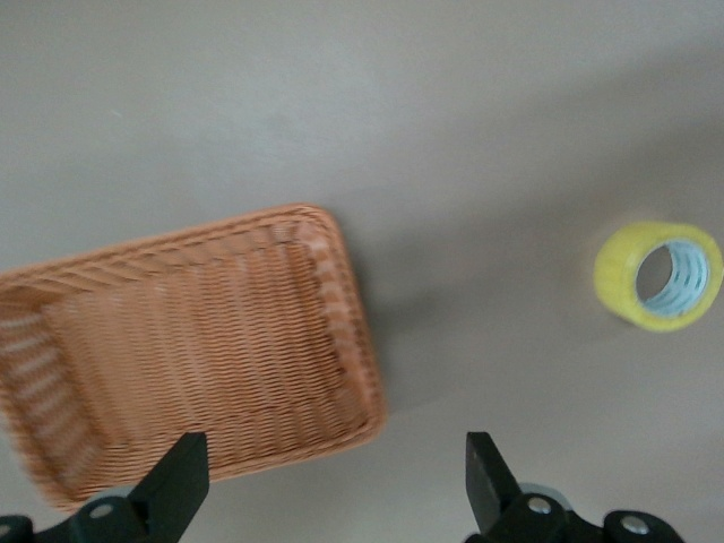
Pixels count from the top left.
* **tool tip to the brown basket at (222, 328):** 32 cm
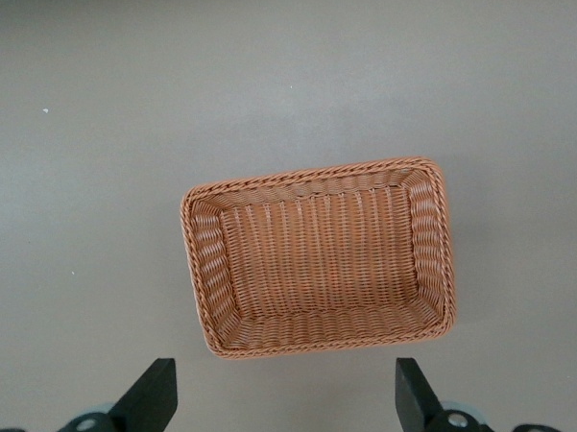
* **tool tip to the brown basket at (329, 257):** 38 cm
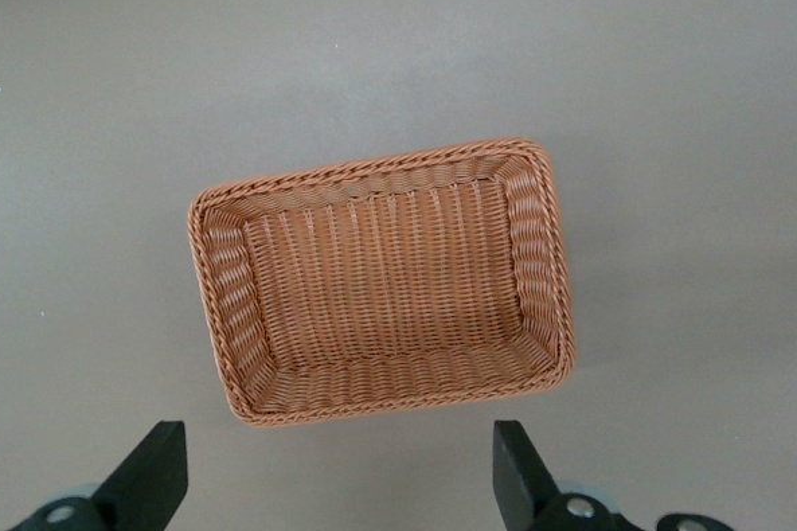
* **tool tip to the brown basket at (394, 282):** 38 cm
